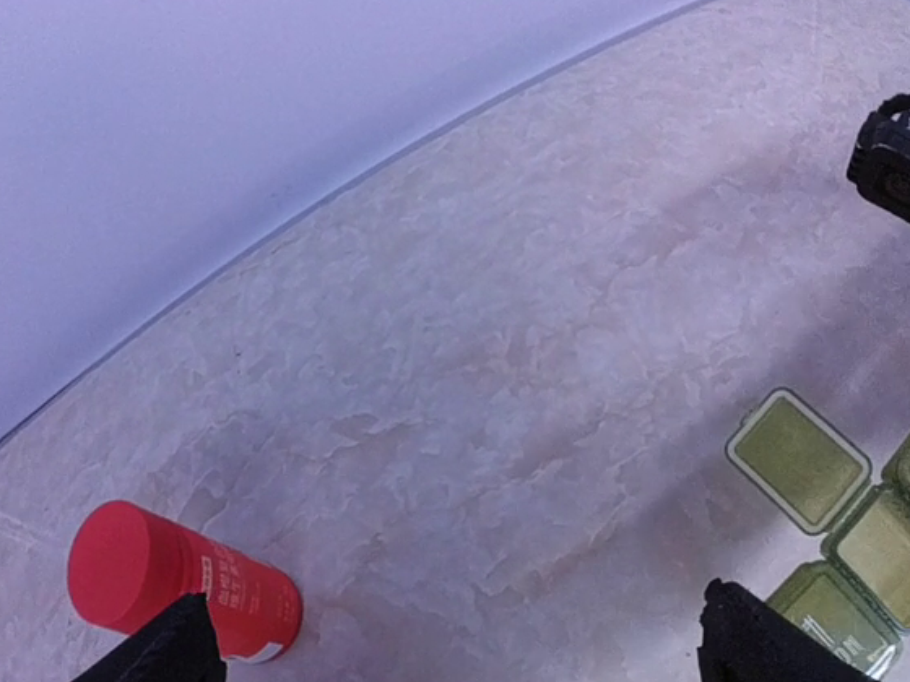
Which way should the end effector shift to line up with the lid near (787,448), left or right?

It's right for the lid near (787,448).

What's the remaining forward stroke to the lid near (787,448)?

Estimated 55 millimetres.

